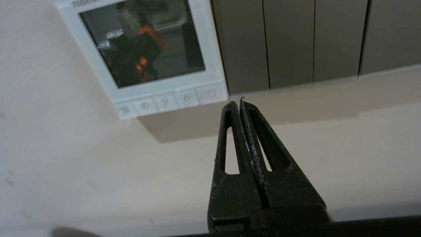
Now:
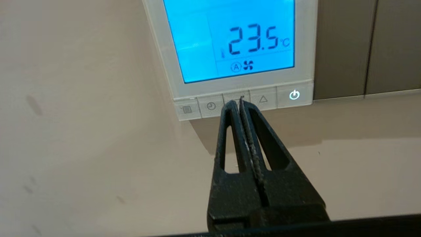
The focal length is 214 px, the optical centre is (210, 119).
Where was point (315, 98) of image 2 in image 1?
[230, 93]
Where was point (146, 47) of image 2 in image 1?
[84, 58]
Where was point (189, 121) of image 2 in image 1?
[135, 117]
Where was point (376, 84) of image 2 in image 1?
[278, 79]
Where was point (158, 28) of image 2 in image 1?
[83, 45]
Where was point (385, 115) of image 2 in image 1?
[302, 102]
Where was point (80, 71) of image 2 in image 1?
[31, 81]
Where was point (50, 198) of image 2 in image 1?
[31, 188]
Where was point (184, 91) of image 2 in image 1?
[119, 94]
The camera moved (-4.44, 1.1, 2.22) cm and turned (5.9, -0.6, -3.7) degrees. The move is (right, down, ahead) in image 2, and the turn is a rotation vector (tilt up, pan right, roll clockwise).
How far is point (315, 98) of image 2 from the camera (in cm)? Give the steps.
Same point in image 1: (230, 93)
Lens distortion: small
With the camera's turn undone = (230, 93) rotated by (-5.9, 0.6, 3.7) degrees = (233, 117)
Parallax in x = 233 − 315 = -82 px
Pixels from centre = 233 − 210 = 23 px
Depth = (focal length × move right − pixels from centre × move ahead) / parallax = (214 × (-4.44) − 23 × 2.22) / (-82) = (-950.16 − 51.06) / (-82) = -1001.22 / (-82) = 12.2 cm
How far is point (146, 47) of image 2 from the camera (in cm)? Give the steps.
Same point in image 1: (84, 58)
Lens distortion: small
With the camera's turn undone = (84, 58) rotated by (-5.9, 0.6, 3.7) degrees = (93, 74)
Parallax in x = 93 − 146 = -53 px
Pixels from centre = 93 − 210 = -117 px
Depth = (focal length × move right − pixels from centre × move ahead) / parallax = (214 × (-4.44) − (-117) × 2.22) / (-53) = (-950.16 − (-259.74)) / (-53) = -690.42 / (-53) = 13.0 cm
